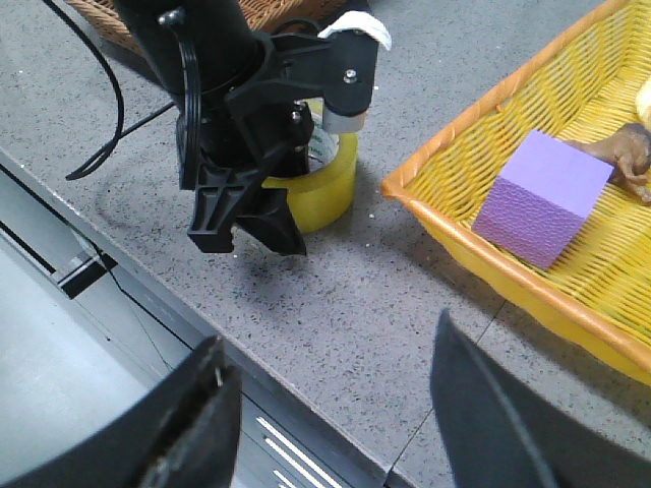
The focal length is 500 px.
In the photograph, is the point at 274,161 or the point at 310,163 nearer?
the point at 274,161

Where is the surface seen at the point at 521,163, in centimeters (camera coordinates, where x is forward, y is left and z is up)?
(33.4, -13.2, 4.6)

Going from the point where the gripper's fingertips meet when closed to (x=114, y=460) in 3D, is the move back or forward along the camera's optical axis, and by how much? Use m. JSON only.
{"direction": "back", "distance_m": 0.048}

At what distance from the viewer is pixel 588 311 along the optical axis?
26.8 cm

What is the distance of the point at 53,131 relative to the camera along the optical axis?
465mm

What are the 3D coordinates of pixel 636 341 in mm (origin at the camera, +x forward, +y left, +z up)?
(257, -160, -55)

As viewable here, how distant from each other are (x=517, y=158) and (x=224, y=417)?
0.955 feet

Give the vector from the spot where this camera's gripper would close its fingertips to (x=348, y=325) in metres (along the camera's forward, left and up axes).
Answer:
(0.228, -0.015, -0.033)

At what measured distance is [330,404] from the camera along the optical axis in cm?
31.1

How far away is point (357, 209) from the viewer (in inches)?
16.15

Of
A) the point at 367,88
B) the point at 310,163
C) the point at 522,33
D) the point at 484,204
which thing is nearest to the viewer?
the point at 367,88

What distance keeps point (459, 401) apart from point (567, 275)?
11.72 inches

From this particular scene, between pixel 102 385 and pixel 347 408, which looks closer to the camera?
pixel 347 408

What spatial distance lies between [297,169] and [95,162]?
0.197 meters

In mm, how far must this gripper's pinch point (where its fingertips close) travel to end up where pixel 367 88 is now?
174

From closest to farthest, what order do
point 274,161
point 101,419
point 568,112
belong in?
point 274,161
point 568,112
point 101,419

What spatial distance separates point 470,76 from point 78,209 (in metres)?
0.395

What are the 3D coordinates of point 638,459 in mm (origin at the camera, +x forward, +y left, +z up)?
(65, -41, -29)

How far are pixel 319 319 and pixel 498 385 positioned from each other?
0.266 metres

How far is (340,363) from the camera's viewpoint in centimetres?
32.8

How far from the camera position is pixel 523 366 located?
32.7 cm

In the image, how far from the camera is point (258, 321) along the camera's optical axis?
1.135 feet

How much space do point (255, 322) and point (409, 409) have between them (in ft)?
0.379

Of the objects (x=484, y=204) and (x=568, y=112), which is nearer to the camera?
(x=484, y=204)

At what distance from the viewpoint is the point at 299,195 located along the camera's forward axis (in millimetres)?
358

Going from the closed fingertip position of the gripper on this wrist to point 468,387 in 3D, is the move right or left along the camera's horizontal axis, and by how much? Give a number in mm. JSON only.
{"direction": "right", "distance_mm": 23}

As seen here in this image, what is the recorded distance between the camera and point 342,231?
39.6 centimetres
